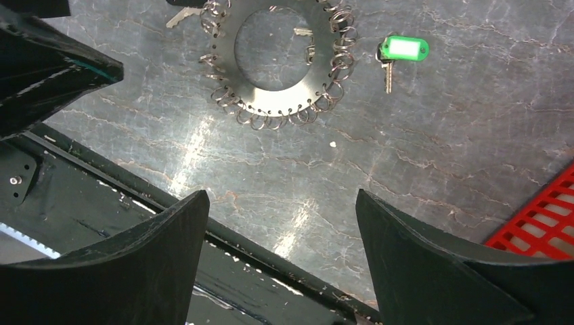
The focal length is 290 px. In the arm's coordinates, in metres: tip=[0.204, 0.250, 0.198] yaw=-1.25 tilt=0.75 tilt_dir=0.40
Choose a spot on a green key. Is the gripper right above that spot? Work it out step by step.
Green key: at (401, 47)
Going straight down, the gripper lands at: (296, 155)
Error right in the picture: about 0.109 m
Error up in the picture: about 0.113 m
Picture right, in the arm's axes = (cos(yaw), sin(yaw)) = (cos(-1.25), sin(-1.25)) = (0.315, -0.949)
Picture up, in the arm's axes = (-sin(yaw), cos(yaw)) = (0.949, 0.315)
Move = error right * picture right + error up * picture up = 0.109 * (0.315, -0.949) + 0.113 * (0.949, 0.315) = (0.142, -0.068) m
Target = tip + move = (0.204, 0.250) + (0.142, -0.068) = (0.346, 0.182) m
Distance to move = sqrt(0.142^2 + (-0.068)^2) = 0.157 m
Lined up (within 0.02 m)? 0.157 >= 0.02, so no
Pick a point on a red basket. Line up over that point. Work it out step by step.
Red basket: at (537, 235)
Going straight down, the gripper lands at: (296, 155)
Error right in the picture: about 0.238 m
Error up in the picture: about -0.074 m
Picture right, in the arm's axes = (cos(yaw), sin(yaw)) = (cos(-1.25), sin(-1.25)) = (0.315, -0.949)
Picture up, in the arm's axes = (-sin(yaw), cos(yaw)) = (0.949, 0.315)
Move = error right * picture right + error up * picture up = 0.238 * (0.315, -0.949) + (-0.074) * (0.949, 0.315) = (0.005, -0.249) m
Target = tip + move = (0.204, 0.250) + (0.005, -0.249) = (0.209, 0.001) m
Distance to move = sqrt(0.005^2 + (-0.249)^2) = 0.249 m
Lined up already (within 0.02 m)? 0.249 >= 0.02, so no
